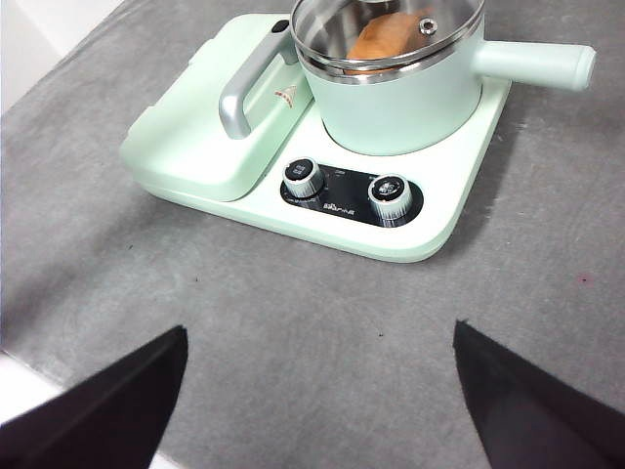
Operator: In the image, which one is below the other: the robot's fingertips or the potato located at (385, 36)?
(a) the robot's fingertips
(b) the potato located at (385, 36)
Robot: (a)
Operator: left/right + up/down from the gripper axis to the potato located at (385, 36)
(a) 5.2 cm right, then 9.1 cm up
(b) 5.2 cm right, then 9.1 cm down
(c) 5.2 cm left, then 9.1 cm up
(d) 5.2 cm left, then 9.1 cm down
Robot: (a)
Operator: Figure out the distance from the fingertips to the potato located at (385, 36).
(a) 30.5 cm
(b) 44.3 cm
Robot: (a)
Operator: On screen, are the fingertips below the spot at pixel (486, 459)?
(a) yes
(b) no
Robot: (b)
